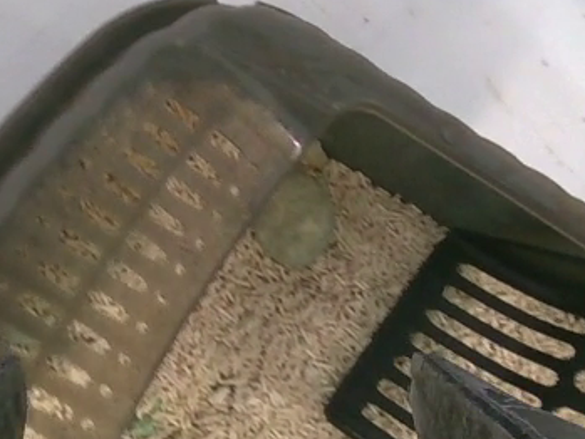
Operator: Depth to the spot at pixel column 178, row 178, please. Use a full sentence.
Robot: The depth of the spot at pixel column 178, row 178 is 7 inches.
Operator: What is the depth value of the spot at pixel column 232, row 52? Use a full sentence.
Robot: The z-distance from the camera to the spot at pixel column 232, row 52 is 8 inches.
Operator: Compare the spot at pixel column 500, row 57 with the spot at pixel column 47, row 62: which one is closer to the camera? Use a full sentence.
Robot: Looking at the spot at pixel column 500, row 57 and the spot at pixel column 47, row 62, what sits nearer the lens is the spot at pixel column 47, row 62.
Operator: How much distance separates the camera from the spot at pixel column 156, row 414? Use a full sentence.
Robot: The camera is separated from the spot at pixel column 156, row 414 by 9 inches.
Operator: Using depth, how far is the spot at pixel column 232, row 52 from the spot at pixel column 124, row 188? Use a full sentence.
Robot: Between the spot at pixel column 232, row 52 and the spot at pixel column 124, row 188, the distance is 2 inches.
